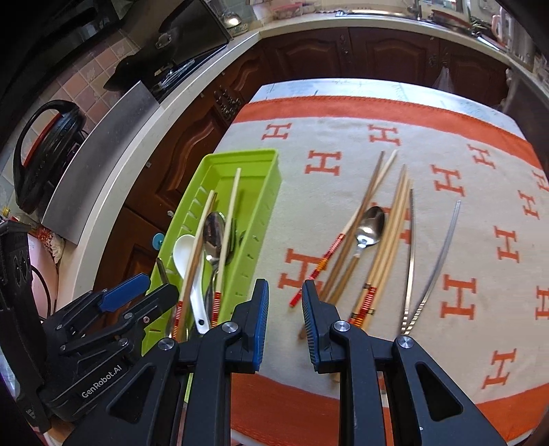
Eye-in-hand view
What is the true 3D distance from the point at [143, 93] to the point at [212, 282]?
43.9 cm
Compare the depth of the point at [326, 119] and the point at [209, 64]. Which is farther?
the point at [209, 64]
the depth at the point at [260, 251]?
24.4 cm
